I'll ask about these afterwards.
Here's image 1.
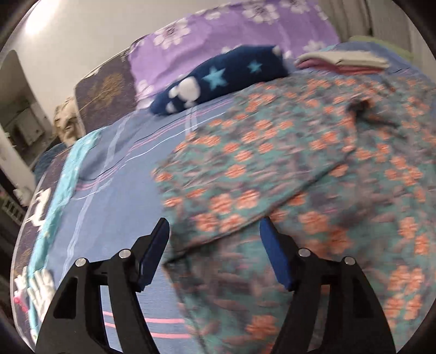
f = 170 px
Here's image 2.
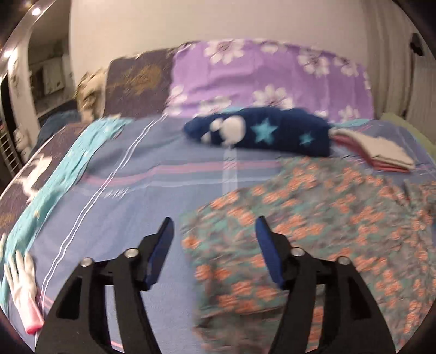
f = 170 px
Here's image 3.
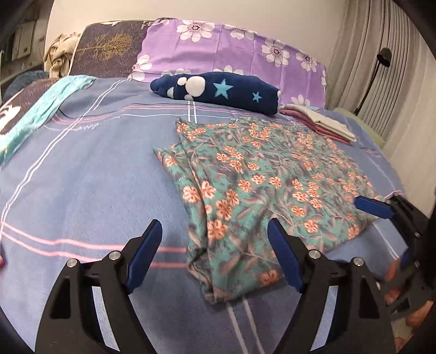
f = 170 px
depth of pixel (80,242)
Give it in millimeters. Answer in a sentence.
Pixel (80,242) sits about 105mm away.
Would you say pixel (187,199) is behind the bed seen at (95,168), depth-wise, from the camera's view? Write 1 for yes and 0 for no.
0
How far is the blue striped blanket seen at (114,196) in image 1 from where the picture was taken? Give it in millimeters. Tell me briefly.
Maybe 254mm.
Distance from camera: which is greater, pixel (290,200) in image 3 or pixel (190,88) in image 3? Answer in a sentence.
It's pixel (190,88) in image 3.
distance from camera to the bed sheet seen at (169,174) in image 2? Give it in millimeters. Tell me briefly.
Depth: 328mm.
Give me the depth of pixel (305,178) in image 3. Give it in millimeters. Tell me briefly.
Roughly 229mm.
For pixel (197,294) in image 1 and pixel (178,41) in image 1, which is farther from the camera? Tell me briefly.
pixel (178,41) in image 1
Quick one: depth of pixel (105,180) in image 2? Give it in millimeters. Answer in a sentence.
Its depth is about 361mm.
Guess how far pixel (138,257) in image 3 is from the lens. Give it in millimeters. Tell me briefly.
Estimated at 72mm.
